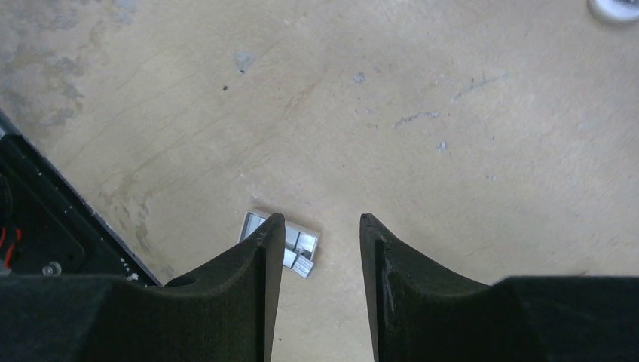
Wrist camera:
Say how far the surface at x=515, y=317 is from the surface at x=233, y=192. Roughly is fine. Taking depth into account, the surface at x=515, y=317 and the surface at x=233, y=192 are 23 centimetres apart.
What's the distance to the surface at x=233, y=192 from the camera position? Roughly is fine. The surface at x=233, y=192 sits 25 centimetres from the camera.
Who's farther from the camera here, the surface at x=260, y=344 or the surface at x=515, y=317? Looking at the surface at x=260, y=344 and the surface at x=515, y=317, the one further back is the surface at x=260, y=344.
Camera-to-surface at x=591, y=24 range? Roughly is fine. Measured from the camera, the surface at x=591, y=24 is 19 centimetres away.
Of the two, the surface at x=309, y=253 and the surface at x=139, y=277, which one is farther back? Between the surface at x=309, y=253 and the surface at x=139, y=277, the greater distance from the camera belongs to the surface at x=139, y=277.
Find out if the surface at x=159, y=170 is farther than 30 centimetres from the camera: no
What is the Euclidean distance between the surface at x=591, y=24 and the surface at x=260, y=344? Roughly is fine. Going straight from the surface at x=591, y=24 to the surface at x=260, y=344 covers 24 centimetres.
